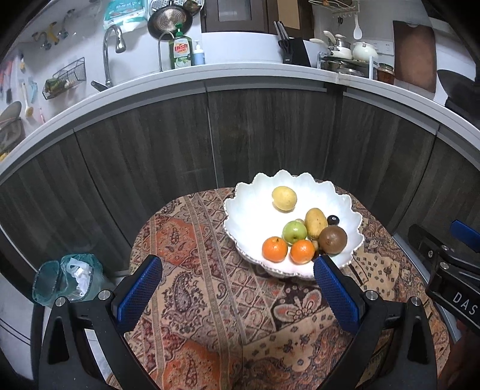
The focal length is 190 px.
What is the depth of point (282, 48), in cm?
74.7
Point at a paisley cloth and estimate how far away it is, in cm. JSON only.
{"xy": [210, 300], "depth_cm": 27.8}
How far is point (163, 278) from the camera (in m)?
0.306
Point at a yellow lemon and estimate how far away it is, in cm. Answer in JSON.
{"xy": [284, 198], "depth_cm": 40.2}
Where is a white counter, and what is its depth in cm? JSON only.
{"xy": [240, 72], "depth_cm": 38.3}
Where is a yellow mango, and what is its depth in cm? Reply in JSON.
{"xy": [316, 223], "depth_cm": 35.0}
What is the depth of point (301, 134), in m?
0.570
